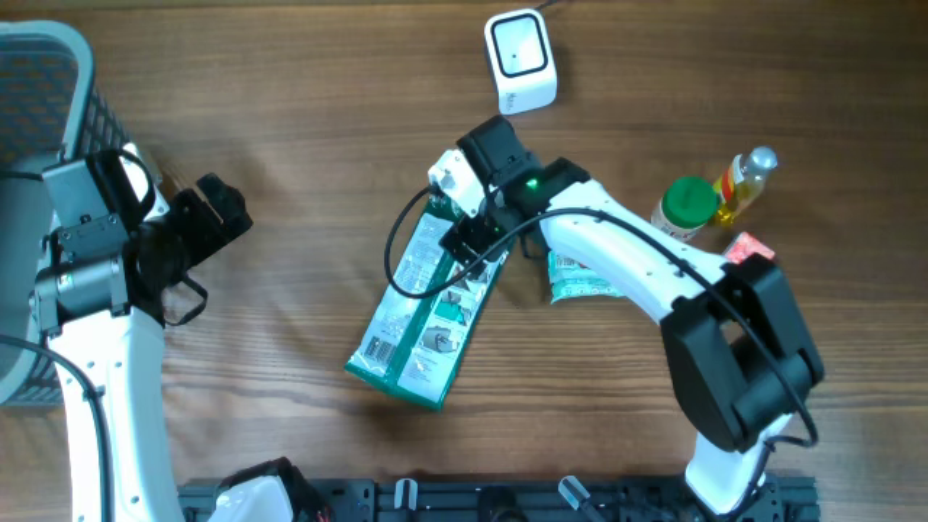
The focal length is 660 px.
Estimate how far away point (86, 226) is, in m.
0.523
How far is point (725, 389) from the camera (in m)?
0.465
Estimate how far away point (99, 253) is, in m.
0.492
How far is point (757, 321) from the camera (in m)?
0.512
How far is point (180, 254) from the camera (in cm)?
61.1
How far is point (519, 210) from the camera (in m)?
0.632
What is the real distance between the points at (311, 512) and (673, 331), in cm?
47.5
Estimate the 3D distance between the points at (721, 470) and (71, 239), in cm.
58.3
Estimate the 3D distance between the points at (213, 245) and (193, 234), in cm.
2.2
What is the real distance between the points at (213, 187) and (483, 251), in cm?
30.9
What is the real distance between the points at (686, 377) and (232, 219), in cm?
45.7
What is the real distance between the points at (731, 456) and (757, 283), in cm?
16.6
